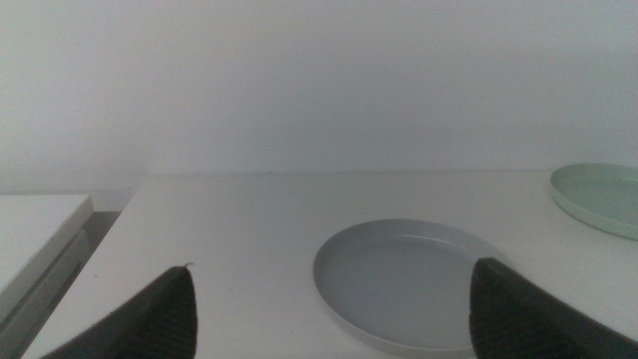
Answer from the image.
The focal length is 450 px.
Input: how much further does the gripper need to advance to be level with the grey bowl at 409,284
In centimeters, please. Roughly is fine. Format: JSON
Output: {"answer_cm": 24}
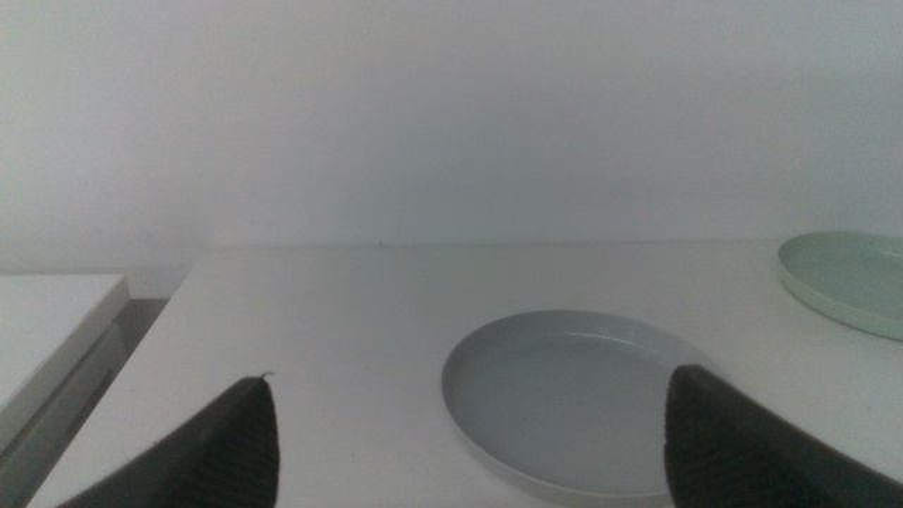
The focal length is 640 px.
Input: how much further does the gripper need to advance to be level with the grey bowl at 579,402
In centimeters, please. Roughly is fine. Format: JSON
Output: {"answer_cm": 24}
